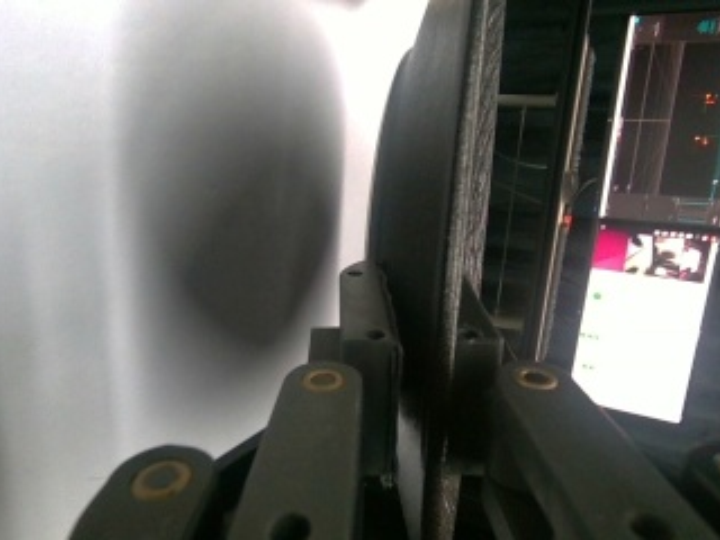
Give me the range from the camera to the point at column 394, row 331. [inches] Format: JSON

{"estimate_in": 3}

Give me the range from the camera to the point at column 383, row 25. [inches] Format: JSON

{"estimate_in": 11}

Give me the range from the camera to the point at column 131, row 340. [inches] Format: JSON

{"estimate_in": 6}

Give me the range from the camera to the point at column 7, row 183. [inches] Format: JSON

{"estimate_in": 4}

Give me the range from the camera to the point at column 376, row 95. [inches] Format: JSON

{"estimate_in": 11}

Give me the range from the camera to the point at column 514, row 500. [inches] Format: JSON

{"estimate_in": 3}

